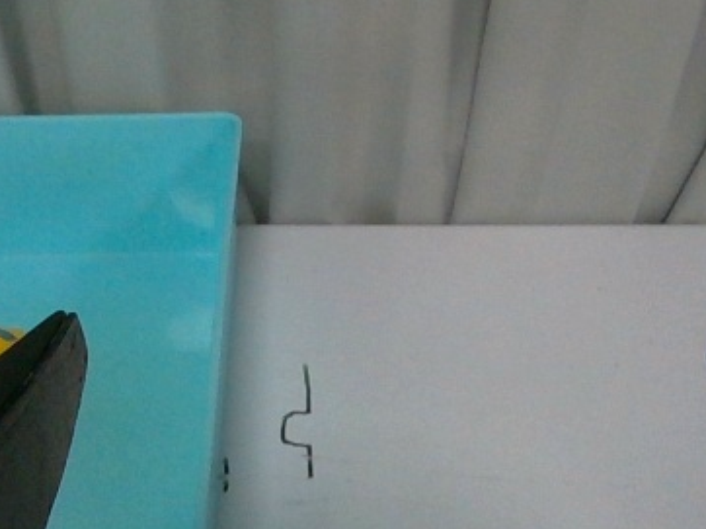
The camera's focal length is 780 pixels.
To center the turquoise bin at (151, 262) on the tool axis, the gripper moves 113mm left and 241mm down.
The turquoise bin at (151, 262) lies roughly 417mm from the fingertips.
